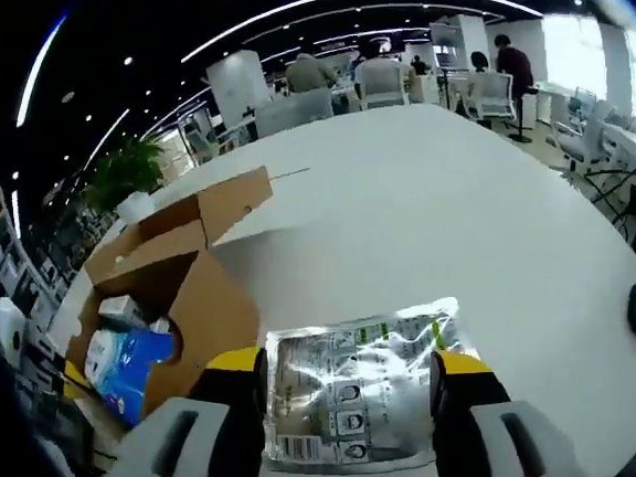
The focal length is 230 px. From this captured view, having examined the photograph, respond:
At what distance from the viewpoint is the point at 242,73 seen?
401.0cm

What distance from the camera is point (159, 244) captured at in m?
0.283

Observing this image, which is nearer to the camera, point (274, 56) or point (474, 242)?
point (474, 242)

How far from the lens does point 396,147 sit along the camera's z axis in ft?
1.444

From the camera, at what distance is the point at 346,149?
0.511 m

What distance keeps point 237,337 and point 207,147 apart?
2750 mm

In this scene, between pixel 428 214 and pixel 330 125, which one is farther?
pixel 330 125

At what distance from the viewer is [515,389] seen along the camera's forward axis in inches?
3.35

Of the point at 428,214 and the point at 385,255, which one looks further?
the point at 428,214

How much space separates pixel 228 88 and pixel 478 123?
4.883 m

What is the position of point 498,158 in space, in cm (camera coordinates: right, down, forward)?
(31.6, -15.0, 30.5)

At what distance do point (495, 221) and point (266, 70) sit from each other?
237.72 inches

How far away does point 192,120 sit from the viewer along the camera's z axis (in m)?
4.571

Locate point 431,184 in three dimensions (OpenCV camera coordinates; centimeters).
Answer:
(15.7, -7.7, 29.4)

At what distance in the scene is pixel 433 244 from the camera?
211 millimetres

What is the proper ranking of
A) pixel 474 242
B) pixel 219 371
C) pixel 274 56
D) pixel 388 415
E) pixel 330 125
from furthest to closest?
pixel 274 56, pixel 330 125, pixel 474 242, pixel 388 415, pixel 219 371

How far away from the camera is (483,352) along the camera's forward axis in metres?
0.117

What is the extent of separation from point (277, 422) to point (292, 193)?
348mm

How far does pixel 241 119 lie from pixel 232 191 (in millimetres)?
5359

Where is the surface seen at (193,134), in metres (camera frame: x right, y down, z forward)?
(-1.454, -1.204, 2.215)

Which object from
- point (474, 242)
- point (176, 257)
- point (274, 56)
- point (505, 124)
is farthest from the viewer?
point (274, 56)

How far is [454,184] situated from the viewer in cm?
27.9
